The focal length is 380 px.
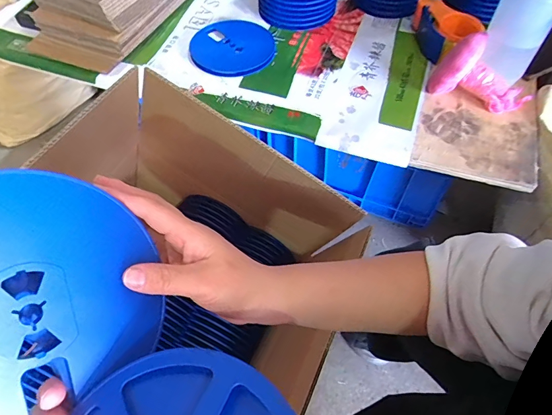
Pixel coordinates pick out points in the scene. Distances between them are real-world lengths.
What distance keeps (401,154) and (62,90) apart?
0.97 m

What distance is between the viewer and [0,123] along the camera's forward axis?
1175mm

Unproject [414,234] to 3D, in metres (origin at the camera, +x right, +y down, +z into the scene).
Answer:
(0.386, 0.075, 1.063)

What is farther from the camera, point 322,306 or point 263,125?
point 263,125

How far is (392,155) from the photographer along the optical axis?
0.65m

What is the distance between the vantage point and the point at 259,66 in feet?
2.53

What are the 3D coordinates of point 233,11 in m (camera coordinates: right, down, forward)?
(-0.101, -0.465, 0.905)

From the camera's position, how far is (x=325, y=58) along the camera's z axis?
0.79m

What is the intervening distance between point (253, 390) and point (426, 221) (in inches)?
36.39

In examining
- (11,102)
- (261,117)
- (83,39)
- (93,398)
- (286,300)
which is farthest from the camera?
(11,102)

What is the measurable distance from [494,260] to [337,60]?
56.8 centimetres

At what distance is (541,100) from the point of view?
70.8 centimetres

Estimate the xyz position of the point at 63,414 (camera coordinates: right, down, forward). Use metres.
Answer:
(-0.130, 0.126, 0.233)

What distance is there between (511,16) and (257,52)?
45.5 centimetres

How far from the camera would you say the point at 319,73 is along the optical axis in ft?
2.53

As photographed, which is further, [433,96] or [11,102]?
[11,102]

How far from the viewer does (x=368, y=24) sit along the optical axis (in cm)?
87.6

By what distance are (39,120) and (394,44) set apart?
102.0 centimetres

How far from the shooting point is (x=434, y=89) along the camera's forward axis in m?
0.72

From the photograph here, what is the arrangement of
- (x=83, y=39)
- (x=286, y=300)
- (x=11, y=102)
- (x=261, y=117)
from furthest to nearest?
(x=11, y=102) > (x=83, y=39) > (x=261, y=117) > (x=286, y=300)

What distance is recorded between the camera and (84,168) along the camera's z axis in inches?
31.49

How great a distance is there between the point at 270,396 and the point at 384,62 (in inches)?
28.95

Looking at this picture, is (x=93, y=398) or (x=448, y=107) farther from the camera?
(x=448, y=107)
